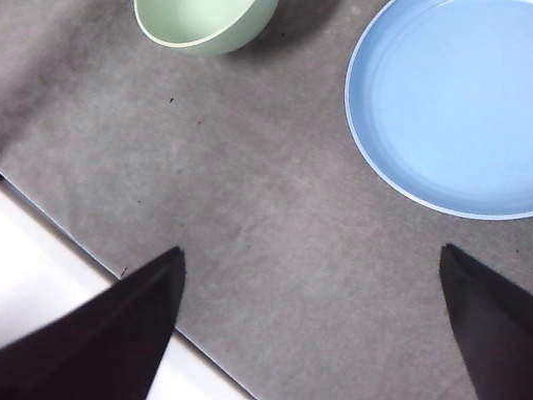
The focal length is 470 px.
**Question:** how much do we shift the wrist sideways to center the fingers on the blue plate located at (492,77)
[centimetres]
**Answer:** 13.3 to the right

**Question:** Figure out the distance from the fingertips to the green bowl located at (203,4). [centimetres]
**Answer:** 37.3

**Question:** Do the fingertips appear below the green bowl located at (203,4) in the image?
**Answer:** yes

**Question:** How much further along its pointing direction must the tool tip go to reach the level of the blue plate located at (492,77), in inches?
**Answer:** 9.4

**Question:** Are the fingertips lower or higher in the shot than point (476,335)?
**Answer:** higher

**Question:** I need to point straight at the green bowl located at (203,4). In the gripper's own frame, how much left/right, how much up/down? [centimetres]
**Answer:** 10.2 to the left, 3.8 up

